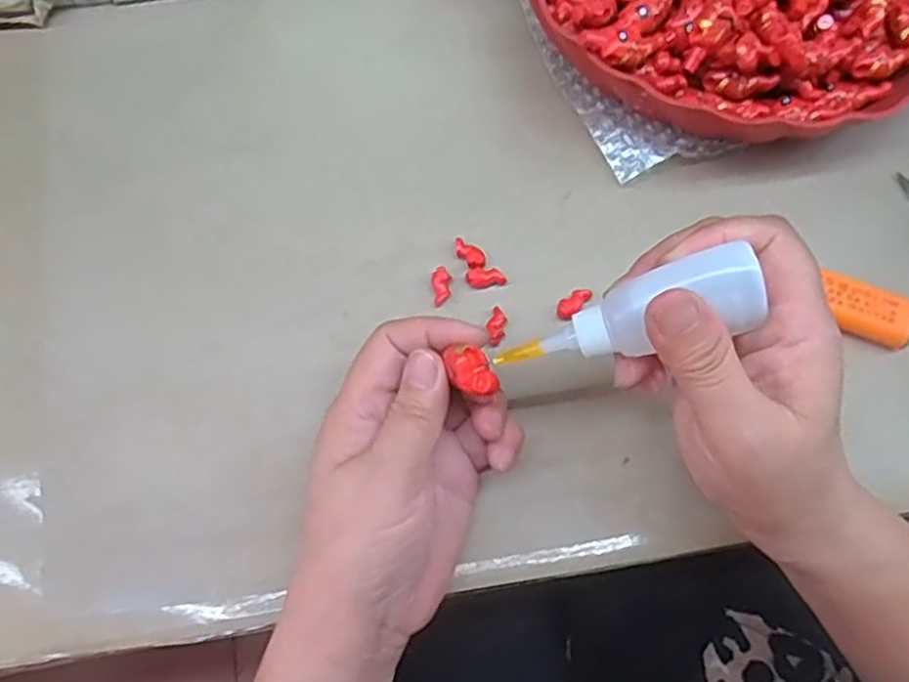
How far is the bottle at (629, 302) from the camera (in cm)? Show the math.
Endpoints: (493, 357), (766, 289)
True size: about 9.6 cm
Apparent size = sqrt((766 - 493)^2 + (357 - 289)^2) = 281 px
Focal length: about 710 px
Depth = focal length * true size / apparent size = 710 * 9.6 / 281 = 24.3 cm
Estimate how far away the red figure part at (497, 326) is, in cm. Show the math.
Endpoints: (498, 306), (492, 345)
True size: about 1.8 cm
Apparent size = sqrt((498 - 492)^2 + (345 - 306)^2) = 39 px
Depth = focal length * true size / apparent size = 710 * 1.8 / 39 = 32.8 cm
